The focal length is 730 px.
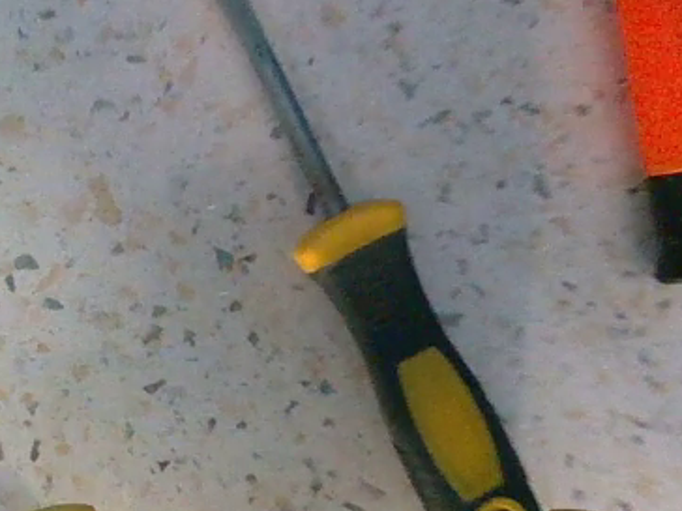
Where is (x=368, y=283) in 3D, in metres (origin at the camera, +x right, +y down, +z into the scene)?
(0.004, 0.004, 0.104)

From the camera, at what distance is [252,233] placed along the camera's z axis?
0.367ft

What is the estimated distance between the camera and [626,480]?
12.4cm

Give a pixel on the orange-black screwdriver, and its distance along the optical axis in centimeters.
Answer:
(666,57), 10.9 centimeters

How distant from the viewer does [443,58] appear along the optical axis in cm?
11.6

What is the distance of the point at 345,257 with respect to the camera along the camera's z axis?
0.339 feet

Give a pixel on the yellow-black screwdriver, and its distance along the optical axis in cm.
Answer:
[431,394], 10.6 cm

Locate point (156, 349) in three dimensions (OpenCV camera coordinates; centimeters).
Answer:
(-2.8, 1.4, 11.0)

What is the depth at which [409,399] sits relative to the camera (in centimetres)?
10.5

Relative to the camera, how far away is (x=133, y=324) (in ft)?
0.360

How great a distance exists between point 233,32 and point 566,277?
0.066 metres

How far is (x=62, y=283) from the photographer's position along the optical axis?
0.108 meters

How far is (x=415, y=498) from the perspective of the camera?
0.387 feet

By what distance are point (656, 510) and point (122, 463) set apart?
89 mm

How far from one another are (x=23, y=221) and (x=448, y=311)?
0.219 ft

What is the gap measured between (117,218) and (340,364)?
41 millimetres
